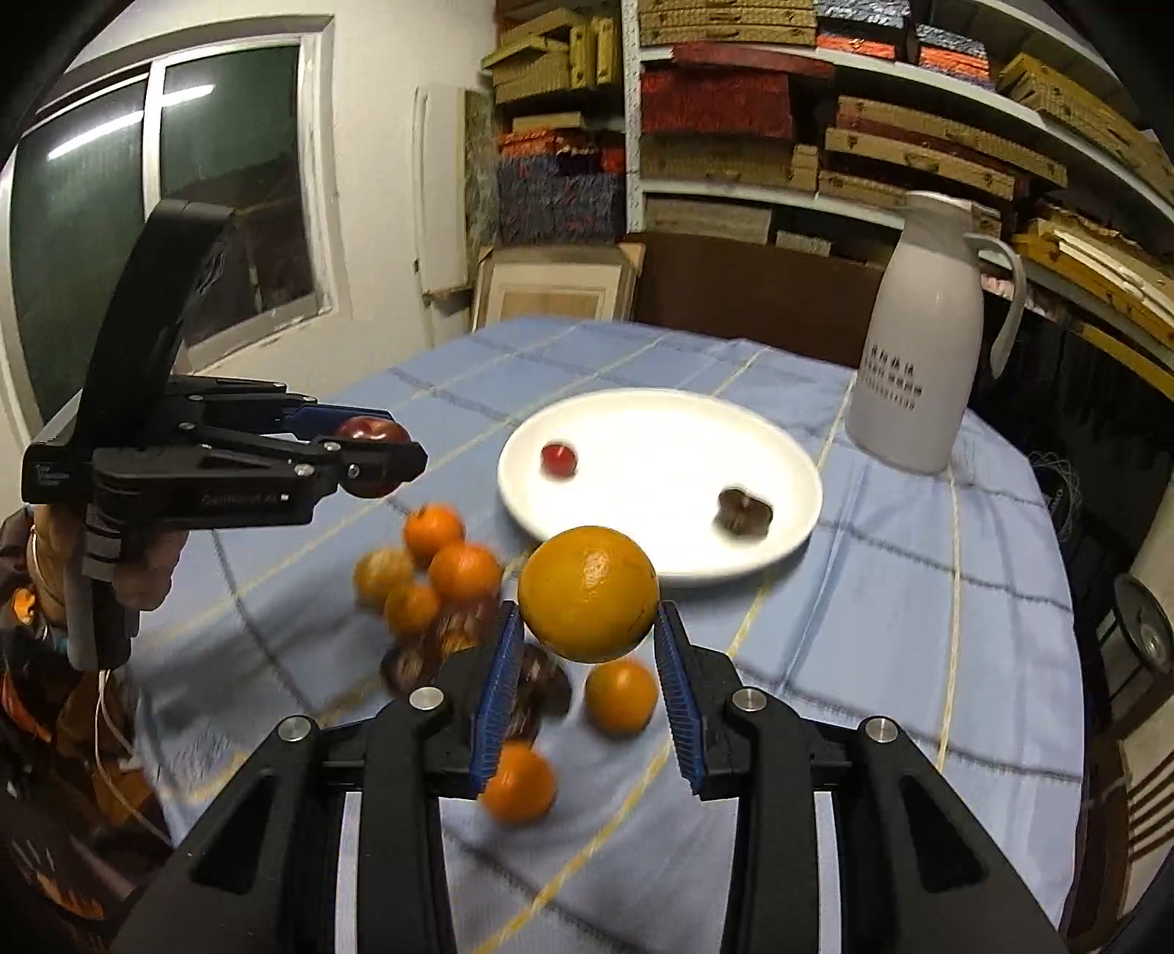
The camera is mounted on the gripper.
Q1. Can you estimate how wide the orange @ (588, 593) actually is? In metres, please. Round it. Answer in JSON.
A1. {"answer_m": 0.04}

